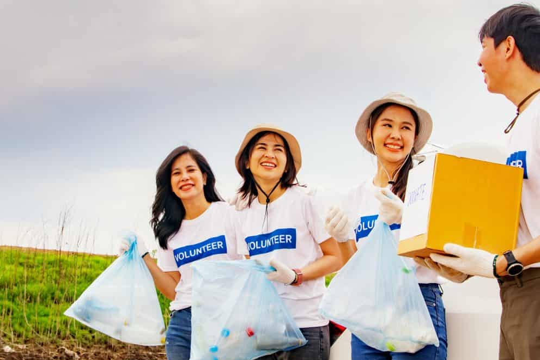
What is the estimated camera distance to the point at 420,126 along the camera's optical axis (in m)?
3.35

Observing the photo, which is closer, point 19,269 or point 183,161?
point 183,161

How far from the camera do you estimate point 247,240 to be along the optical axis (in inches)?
142

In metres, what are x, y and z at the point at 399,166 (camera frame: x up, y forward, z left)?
(0.06, 3.25, -0.55)

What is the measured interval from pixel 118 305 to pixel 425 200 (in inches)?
86.0

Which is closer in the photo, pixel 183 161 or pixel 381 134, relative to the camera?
pixel 381 134

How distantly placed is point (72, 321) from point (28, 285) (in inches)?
53.4

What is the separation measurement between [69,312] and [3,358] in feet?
27.7

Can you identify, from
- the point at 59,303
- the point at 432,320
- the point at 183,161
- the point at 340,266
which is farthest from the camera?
the point at 59,303

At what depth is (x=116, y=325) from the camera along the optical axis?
12.9 feet

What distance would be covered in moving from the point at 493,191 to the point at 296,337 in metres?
1.33

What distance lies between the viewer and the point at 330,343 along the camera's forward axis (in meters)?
3.40

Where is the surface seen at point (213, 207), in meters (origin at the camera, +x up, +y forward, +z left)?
(-0.15, 3.98, 0.30)

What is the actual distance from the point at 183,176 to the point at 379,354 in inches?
60.8

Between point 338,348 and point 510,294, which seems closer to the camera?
point 510,294

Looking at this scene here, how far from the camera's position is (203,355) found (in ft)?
10.7

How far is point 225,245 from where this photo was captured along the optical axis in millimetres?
3781

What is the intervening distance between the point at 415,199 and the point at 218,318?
1.24 m

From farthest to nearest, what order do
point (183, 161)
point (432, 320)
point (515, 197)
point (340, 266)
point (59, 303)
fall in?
point (59, 303), point (183, 161), point (340, 266), point (432, 320), point (515, 197)

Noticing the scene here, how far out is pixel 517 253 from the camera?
2.15 m

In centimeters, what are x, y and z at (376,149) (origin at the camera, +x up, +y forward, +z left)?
(13, 329, -46)

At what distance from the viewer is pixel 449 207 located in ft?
7.30

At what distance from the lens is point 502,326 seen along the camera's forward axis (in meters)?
2.31
